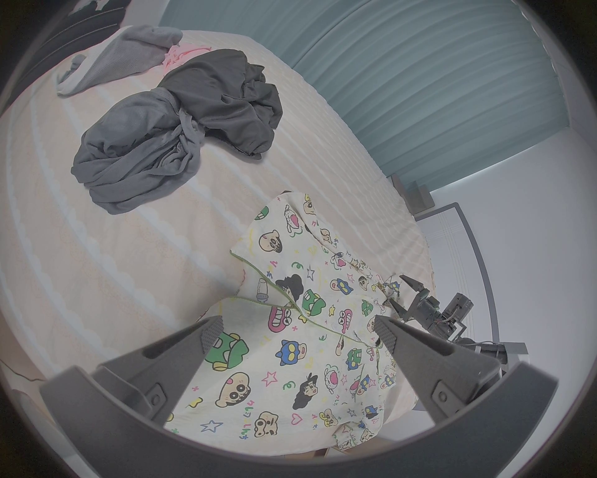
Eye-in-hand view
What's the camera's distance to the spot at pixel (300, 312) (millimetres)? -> 236 millimetres.
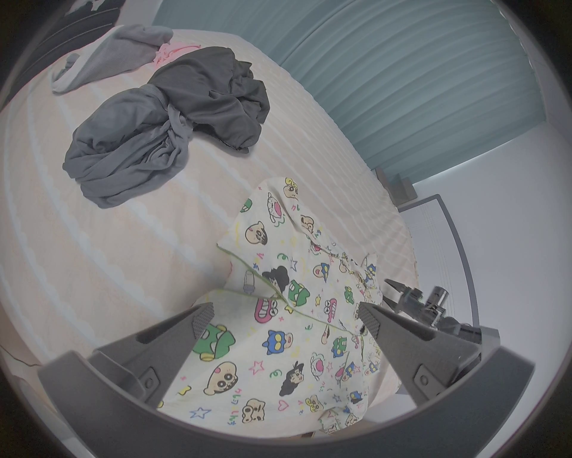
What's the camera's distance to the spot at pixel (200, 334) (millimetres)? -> 76 millimetres.
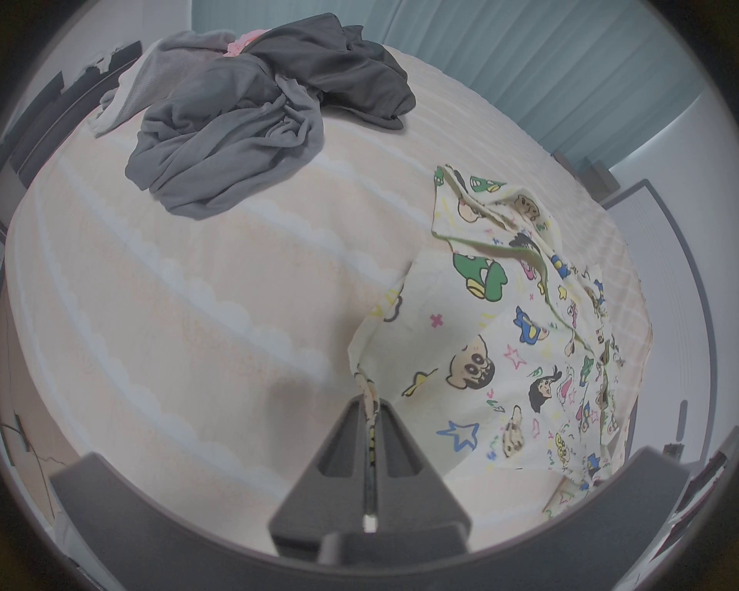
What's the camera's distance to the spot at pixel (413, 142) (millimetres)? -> 220 millimetres.
